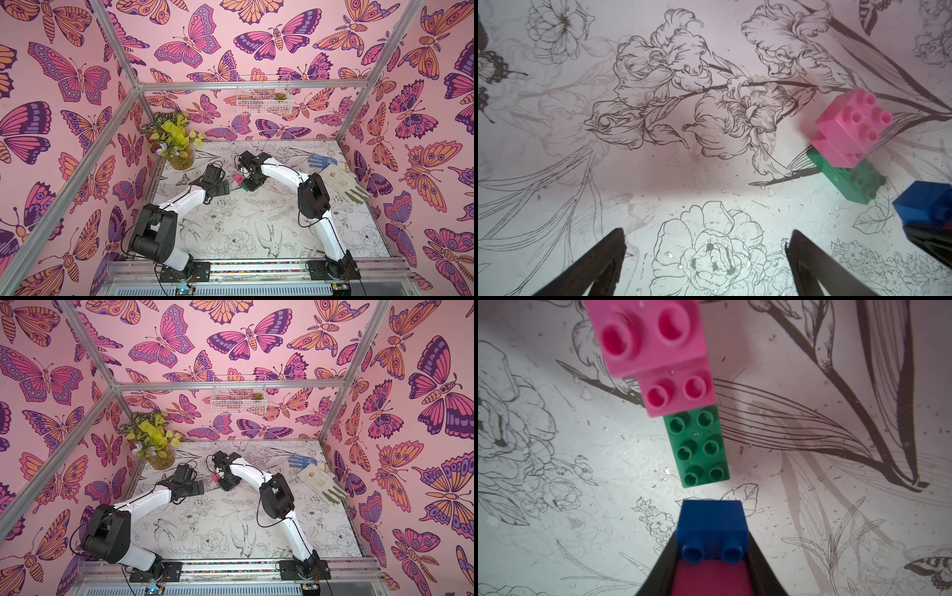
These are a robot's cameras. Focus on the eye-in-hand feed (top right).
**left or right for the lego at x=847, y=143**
Right.

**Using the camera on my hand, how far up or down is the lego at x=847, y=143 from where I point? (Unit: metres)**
0.035 m up.

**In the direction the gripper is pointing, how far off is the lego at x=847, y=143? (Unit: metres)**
0.045 m.

